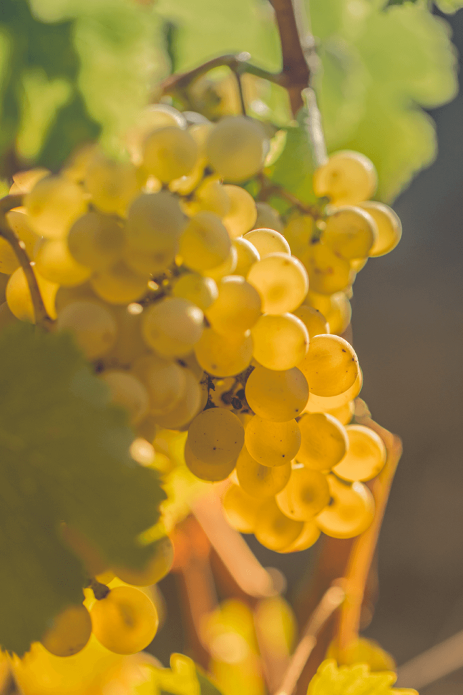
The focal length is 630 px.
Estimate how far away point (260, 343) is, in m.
0.147
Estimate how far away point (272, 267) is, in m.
0.146
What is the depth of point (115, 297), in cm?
13.7
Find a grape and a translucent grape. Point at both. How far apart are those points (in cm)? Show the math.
Grape: at (124, 620), depth ≈ 14.5 cm
Translucent grape: at (277, 393), depth ≈ 14.3 cm
Offset across the image ≈ 6.2 cm
Depth offset = 14.5 - 14.3 = 0.2 cm
Distance = √(offset across the image² + depth offset²) = √(6.2² + 0.2²) = 6.2 cm
